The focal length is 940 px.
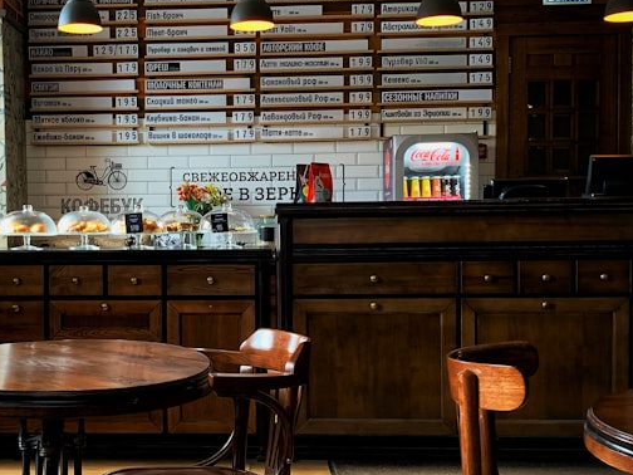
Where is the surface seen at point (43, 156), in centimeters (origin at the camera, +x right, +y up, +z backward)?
(-211, 63, -708)

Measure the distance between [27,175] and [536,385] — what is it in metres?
4.31

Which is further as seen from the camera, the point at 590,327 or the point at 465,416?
the point at 590,327

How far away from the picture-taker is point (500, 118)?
7215 millimetres

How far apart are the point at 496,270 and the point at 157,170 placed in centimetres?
343

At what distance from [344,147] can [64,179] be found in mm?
2163

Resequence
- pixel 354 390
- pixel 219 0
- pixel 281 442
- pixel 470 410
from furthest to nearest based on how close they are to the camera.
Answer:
1. pixel 219 0
2. pixel 354 390
3. pixel 281 442
4. pixel 470 410

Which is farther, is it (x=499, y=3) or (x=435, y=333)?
(x=499, y=3)

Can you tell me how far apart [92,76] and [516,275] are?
392cm

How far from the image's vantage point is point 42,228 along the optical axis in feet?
17.8

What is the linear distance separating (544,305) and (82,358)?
2702 millimetres

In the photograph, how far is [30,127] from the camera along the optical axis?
23.0ft

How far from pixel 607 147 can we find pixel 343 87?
1.99 m

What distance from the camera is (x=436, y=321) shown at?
4.47m

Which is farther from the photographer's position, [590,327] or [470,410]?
[590,327]

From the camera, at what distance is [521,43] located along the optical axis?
7226 mm

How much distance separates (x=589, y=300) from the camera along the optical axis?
14.8 feet

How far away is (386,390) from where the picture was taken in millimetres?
4468

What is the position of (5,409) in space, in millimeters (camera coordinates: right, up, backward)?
(-641, -354, -1865)

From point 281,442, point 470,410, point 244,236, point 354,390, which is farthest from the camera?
point 244,236

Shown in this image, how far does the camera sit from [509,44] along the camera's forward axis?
721 centimetres

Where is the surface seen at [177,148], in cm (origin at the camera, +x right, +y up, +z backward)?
(-106, 68, -714)

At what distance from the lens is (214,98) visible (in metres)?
7.10
